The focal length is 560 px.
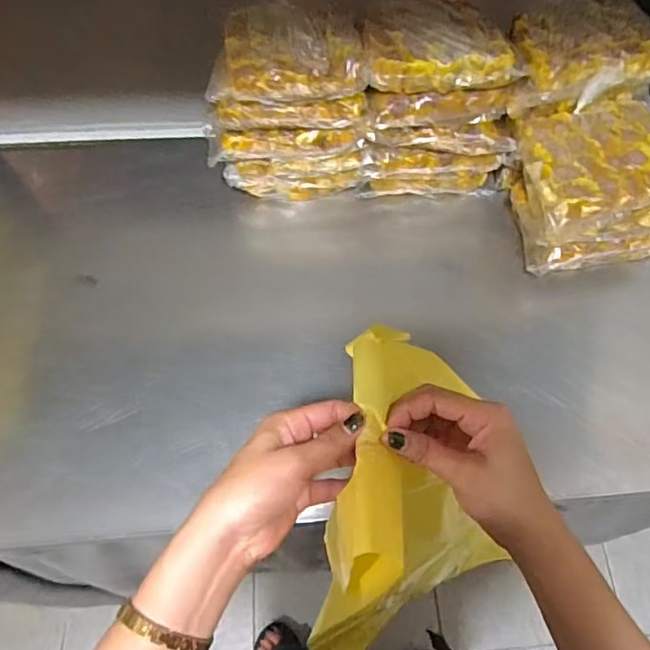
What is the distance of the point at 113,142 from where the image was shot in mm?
713

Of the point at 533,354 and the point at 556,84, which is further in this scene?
the point at 533,354

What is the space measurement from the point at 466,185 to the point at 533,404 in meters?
0.271

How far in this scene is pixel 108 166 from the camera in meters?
0.706

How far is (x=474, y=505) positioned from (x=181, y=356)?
36.5 cm

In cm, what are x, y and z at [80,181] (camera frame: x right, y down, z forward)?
(-29.4, -17.4, 70.3)

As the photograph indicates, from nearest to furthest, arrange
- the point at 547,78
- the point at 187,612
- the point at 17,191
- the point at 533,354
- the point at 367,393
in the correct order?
1. the point at 187,612
2. the point at 367,393
3. the point at 547,78
4. the point at 533,354
5. the point at 17,191

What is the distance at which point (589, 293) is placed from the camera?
61.7 cm

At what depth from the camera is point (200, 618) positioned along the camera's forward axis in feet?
1.047

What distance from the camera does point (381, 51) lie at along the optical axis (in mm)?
539

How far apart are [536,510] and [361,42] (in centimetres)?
46.2

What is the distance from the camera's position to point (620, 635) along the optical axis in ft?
1.012

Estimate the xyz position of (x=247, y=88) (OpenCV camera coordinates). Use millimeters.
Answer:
(-74, -231, 551)

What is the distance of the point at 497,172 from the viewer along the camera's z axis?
0.658 meters

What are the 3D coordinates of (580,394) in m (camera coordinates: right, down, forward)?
(0.273, 0.074, 0.577)

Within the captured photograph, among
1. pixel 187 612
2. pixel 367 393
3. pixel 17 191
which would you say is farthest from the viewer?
pixel 17 191

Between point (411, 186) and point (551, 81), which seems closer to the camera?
point (551, 81)

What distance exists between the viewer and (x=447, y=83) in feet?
1.799

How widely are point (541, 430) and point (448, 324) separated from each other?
163mm

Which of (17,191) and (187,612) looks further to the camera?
(17,191)

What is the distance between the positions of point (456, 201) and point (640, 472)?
14.20 inches

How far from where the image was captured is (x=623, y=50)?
53.4 cm

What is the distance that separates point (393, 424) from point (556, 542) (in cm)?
11.9
